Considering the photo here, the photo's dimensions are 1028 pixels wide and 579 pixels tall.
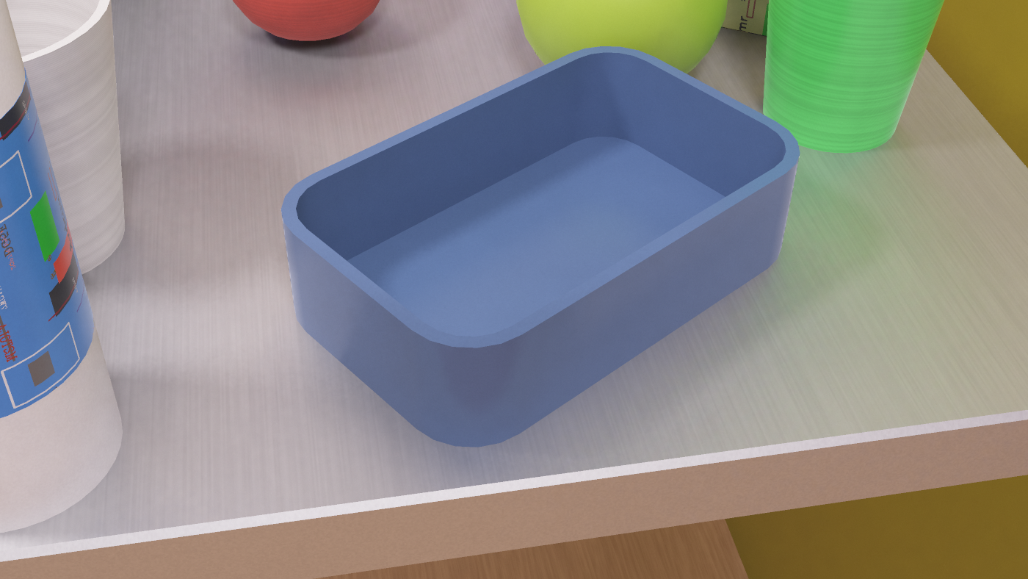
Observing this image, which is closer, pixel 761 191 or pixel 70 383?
pixel 70 383

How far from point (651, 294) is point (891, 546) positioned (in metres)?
0.71

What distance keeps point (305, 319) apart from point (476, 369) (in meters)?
0.07

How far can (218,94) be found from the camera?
1.610 feet

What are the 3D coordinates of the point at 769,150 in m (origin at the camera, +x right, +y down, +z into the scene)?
(0.084, -0.046, 0.413)

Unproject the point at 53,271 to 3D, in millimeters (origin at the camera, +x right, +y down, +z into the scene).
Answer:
(-110, -4, 300)

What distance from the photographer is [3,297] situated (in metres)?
0.29

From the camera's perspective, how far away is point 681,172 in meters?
0.45

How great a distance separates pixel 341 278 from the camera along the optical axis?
1.155ft

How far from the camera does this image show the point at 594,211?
43.2cm

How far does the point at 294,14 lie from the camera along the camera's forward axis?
1.609 ft

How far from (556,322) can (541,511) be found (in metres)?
0.05

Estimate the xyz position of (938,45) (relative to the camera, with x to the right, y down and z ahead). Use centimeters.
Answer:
(28.2, -16.1, 83.5)

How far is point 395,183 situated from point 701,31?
5.22 inches

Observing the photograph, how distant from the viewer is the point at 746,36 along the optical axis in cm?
53.1

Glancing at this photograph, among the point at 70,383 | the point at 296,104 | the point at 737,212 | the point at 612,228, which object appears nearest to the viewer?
the point at 70,383

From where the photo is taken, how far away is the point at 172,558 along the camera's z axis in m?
0.34

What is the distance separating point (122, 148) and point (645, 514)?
23.8 cm

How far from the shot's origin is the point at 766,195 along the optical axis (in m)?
0.39

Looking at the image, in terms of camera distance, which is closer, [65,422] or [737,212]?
[65,422]

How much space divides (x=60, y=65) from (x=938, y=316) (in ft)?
0.90

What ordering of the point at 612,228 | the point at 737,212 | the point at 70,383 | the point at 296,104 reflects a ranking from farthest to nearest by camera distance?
the point at 296,104 > the point at 612,228 > the point at 737,212 > the point at 70,383

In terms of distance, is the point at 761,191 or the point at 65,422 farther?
the point at 761,191
